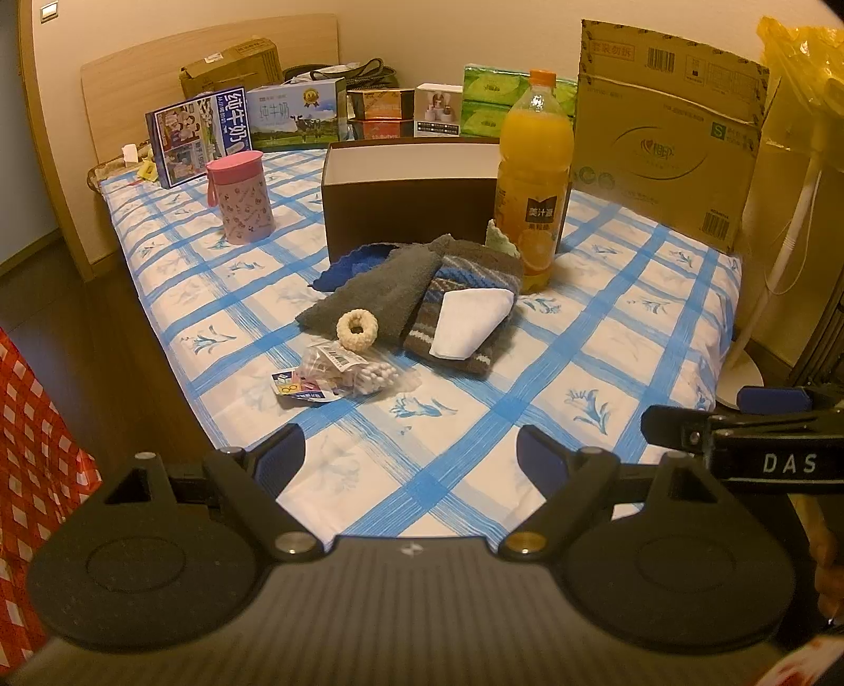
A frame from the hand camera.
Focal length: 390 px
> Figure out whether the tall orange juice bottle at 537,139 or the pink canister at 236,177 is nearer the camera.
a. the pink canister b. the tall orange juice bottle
b.
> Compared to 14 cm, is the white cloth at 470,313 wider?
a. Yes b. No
b.
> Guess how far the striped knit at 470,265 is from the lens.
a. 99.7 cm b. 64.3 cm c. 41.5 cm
c.
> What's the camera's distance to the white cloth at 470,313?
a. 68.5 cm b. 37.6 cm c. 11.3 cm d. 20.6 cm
b.
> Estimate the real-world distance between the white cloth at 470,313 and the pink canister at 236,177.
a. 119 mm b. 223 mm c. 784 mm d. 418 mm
d.
